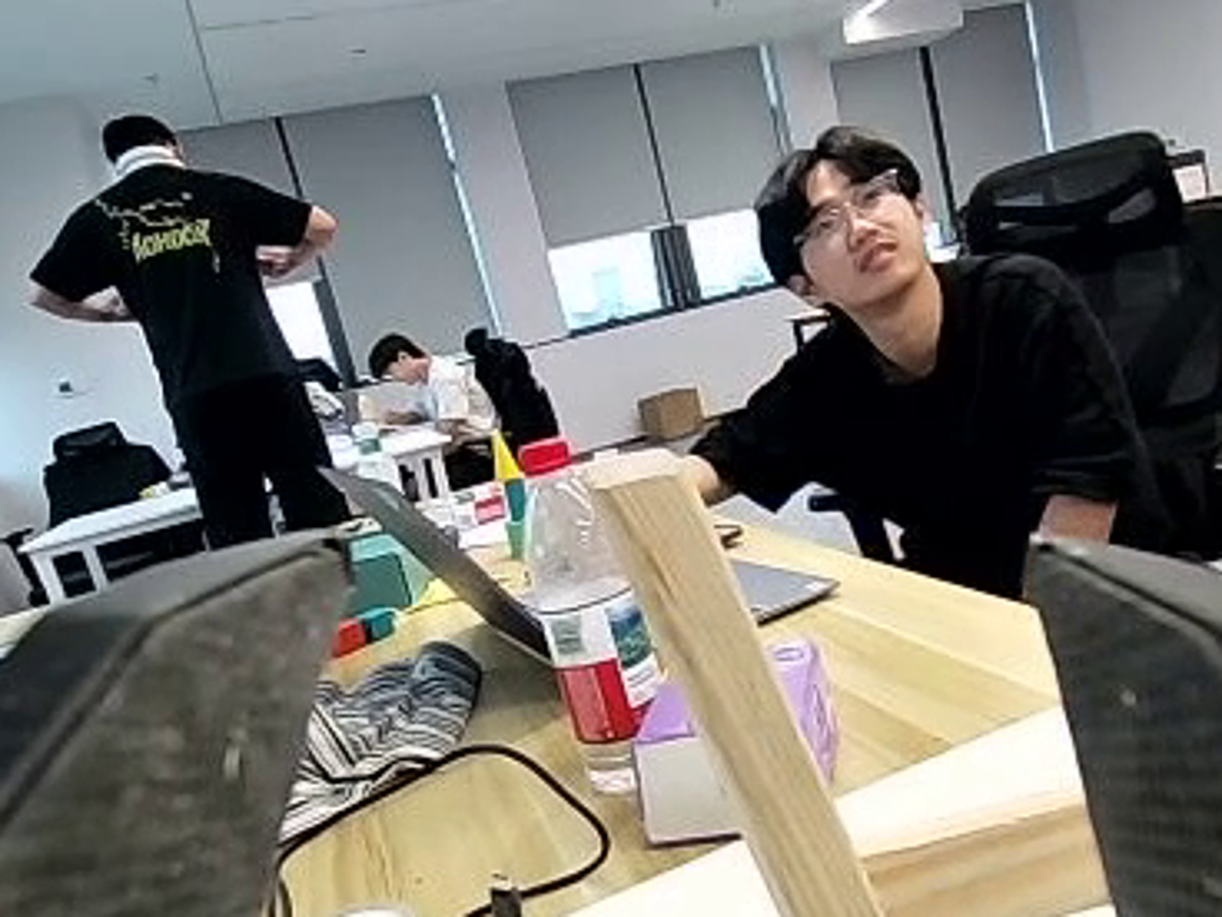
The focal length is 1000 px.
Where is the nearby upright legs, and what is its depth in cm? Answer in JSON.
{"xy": [782, 872], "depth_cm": 18.6}
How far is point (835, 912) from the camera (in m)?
0.187
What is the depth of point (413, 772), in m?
0.621
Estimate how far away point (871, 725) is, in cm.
56.4
